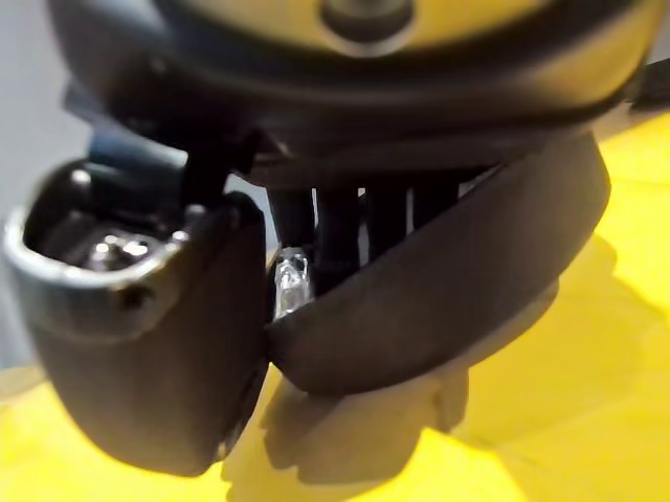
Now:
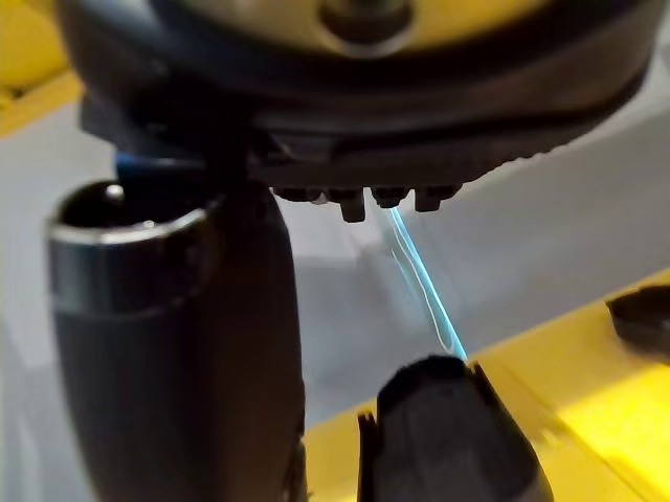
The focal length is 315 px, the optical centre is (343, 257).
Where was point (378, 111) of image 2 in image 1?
on the gripper
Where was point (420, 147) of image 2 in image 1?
on the gripper
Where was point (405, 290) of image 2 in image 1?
hidden
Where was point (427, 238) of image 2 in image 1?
hidden
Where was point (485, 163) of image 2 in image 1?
on the gripper
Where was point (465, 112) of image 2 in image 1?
on the gripper
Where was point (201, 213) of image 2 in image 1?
moved
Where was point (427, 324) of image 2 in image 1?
hidden
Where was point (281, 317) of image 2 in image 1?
on the gripper
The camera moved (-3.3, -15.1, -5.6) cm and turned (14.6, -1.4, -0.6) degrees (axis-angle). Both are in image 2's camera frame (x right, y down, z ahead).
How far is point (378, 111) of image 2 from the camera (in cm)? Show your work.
Same point in image 1: it moves with the camera, so can't triangulate
Depth by eye ≈ 4.8 cm
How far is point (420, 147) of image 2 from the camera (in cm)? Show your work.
Same point in image 1: it moves with the camera, so can't triangulate
Depth by eye ≈ 5.6 cm
